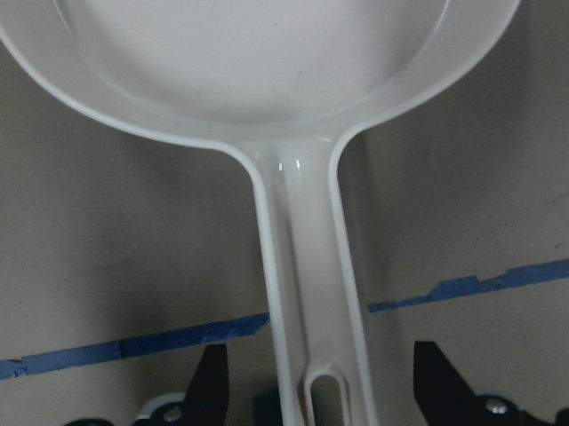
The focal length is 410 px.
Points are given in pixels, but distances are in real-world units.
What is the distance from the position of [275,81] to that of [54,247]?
139 mm

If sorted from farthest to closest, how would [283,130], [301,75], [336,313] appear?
[301,75] → [283,130] → [336,313]

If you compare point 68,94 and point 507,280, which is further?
point 507,280

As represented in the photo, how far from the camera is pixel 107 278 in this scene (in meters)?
0.21

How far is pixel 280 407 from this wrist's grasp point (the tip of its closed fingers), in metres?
0.07

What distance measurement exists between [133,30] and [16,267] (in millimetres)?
132

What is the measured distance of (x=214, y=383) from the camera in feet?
0.41

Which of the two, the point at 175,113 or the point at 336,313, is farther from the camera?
the point at 175,113

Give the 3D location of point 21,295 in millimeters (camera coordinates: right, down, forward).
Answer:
(-135, 41, 209)

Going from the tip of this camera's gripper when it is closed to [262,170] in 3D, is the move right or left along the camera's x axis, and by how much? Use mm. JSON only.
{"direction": "left", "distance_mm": 21}

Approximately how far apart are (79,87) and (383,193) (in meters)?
0.15

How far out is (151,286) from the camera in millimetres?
211

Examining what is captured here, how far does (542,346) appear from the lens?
0.728 feet

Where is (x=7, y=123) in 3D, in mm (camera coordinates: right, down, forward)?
(-137, -45, 202)

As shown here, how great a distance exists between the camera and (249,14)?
0.661 ft

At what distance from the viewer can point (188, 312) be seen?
213 millimetres

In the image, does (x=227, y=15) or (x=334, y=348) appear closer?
(x=334, y=348)

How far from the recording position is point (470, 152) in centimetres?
21.2

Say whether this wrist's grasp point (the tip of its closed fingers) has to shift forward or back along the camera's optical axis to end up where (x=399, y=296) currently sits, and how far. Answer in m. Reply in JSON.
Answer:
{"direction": "forward", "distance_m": 0.056}

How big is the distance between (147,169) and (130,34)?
0.07 meters

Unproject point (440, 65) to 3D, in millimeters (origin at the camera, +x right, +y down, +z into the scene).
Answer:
(66, -64, 177)

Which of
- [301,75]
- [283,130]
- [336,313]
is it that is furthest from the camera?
[301,75]

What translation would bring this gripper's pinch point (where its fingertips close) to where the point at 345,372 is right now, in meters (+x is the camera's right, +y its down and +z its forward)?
(0.007, -0.004, -0.021)

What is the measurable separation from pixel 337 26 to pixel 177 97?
0.09 m

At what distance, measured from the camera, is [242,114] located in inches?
8.03

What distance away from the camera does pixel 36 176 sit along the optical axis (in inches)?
8.06

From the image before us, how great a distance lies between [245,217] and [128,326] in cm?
8.2
